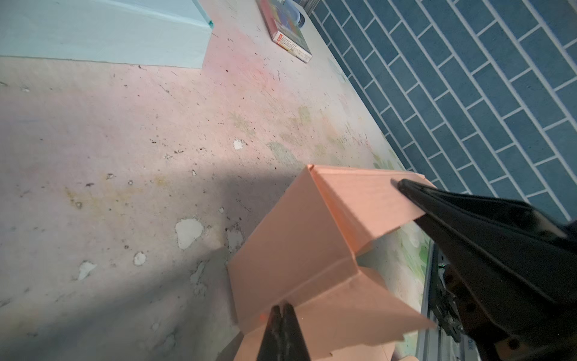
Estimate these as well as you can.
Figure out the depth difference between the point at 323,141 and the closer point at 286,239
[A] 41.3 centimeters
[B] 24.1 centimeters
B
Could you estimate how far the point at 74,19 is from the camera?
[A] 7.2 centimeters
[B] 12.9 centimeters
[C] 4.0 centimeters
B
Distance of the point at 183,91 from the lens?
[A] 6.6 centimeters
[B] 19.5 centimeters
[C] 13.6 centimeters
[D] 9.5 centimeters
B
